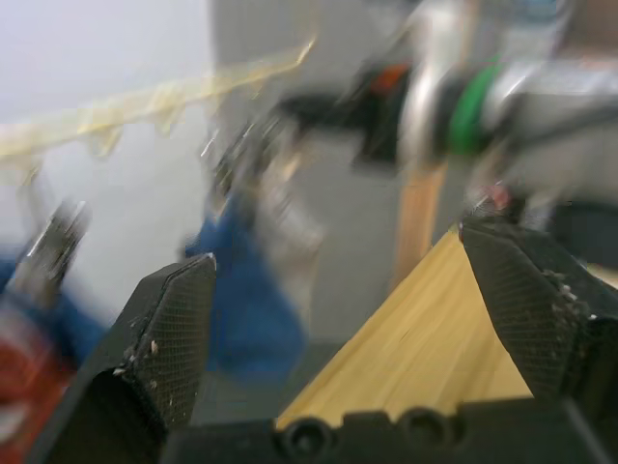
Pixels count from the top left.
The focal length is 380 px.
1. From the camera, how far is pixel (551, 379), in cm? Return JSON.
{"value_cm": 7.0}
2. Let me know the depth of pixel (215, 449). I need it in cm. Return JSON.
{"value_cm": 5.5}
3. How far into the scene is pixel (591, 329), counting from the camera, in cm? Return JSON.
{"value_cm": 6.1}
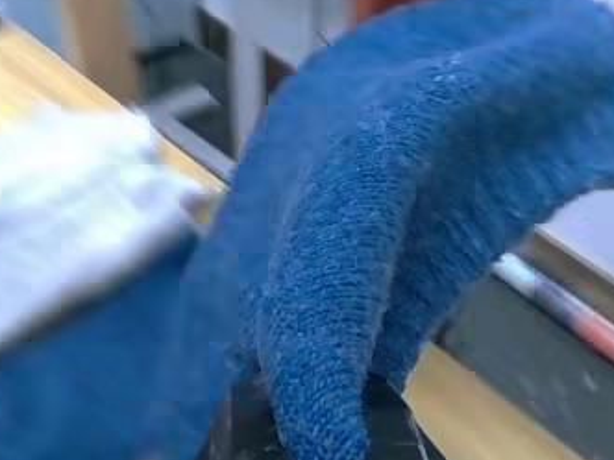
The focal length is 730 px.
4. From the camera, how far is pixel (365, 231), in cm? Return JSON.
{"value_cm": 8.4}
5. Let me know the depth of pixel (380, 200). I need it in cm. Return JSON.
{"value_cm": 8.6}
6. How far into the scene is pixel (17, 69), counting from the camera, in cm? Return JSON.
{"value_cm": 54.6}
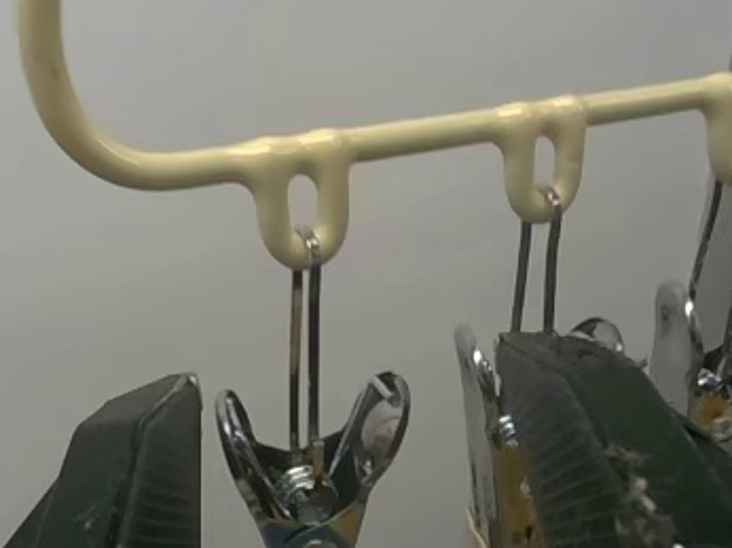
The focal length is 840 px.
7. From the camera, how far is pixel (599, 458), in cm? Return JSON.
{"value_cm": 7.5}
8. Let me know the depth of pixel (718, 11). I need it in cm. Return JSON.
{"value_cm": 74.8}
9. How far into the scene is pixel (265, 174), counting from the camera, in cm? Return JSON.
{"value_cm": 15.7}
